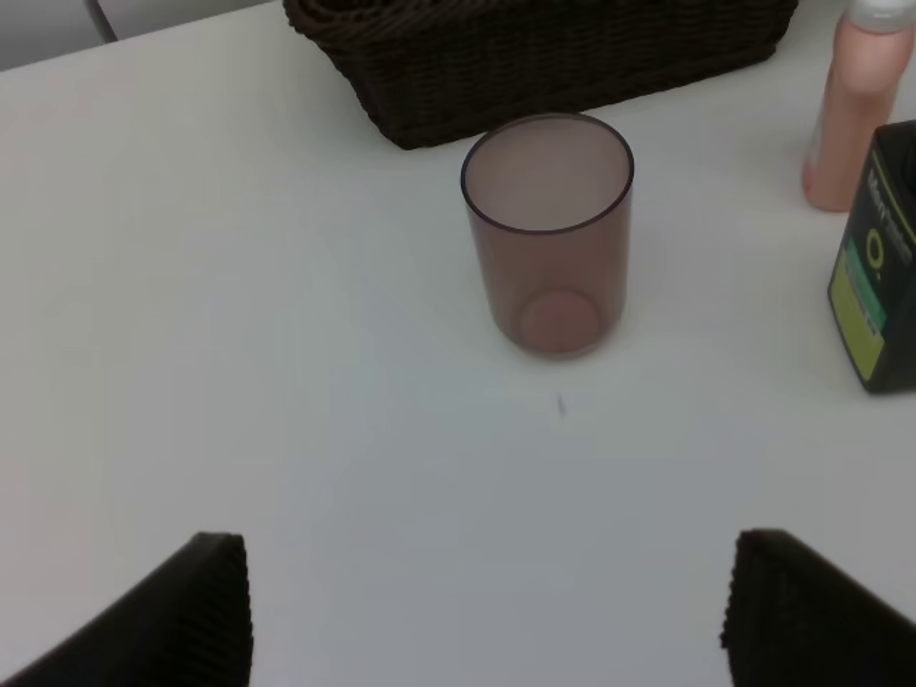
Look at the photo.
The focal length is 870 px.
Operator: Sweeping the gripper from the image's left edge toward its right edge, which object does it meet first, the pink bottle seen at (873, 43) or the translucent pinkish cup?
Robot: The translucent pinkish cup.
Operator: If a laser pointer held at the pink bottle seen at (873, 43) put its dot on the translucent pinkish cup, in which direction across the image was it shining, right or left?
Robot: Left.
